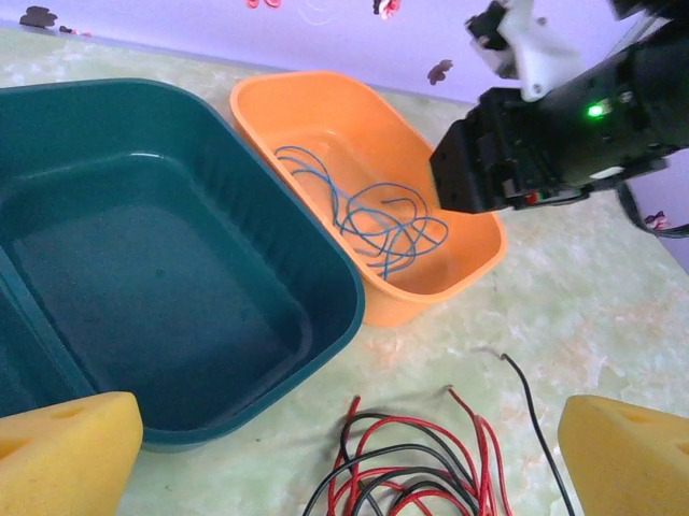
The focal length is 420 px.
With respect to the fingers, the orange plastic tray at [326, 113] is located on the left.
To be in line with the dark teal plastic tray at [168, 276], the fingertips should slide 12cm left.
Depth-wise, along the approach, the orange plastic tray at [326, 113] lies in front of the fingers by 38cm.
The image puts the dark teal plastic tray at [168, 276] at a depth of 29cm.
